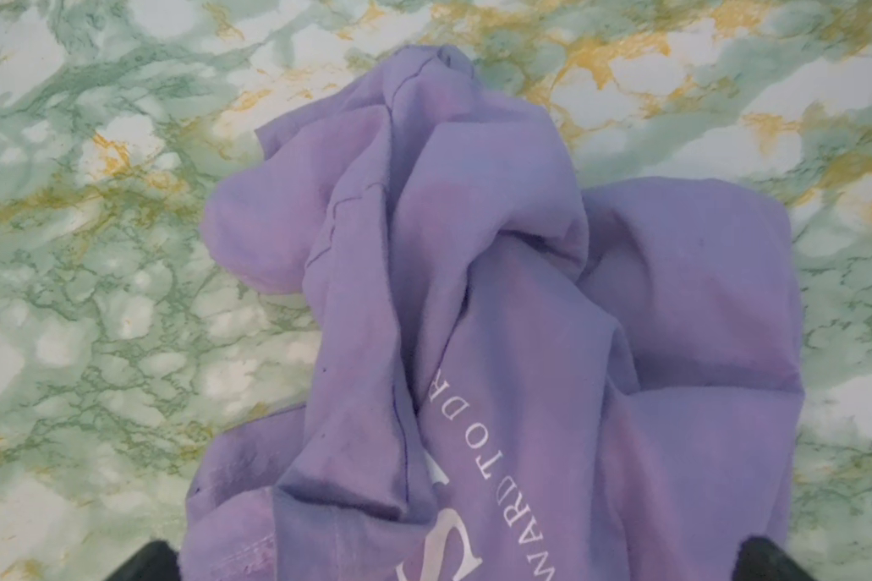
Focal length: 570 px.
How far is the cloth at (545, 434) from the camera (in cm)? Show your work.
Physical span ≈ 17.8 cm
Edge pixels: (296, 407), (790, 461)
Span in pixels = √((790 − 296)² + (461 − 407)²) = 497 px
Distance from the camera = focal length × physical span ÷ span in pixels = 570 × 17.8 ÷ 497 = 20.4 cm
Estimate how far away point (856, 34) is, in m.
0.292
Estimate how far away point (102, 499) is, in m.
0.261
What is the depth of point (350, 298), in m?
0.195
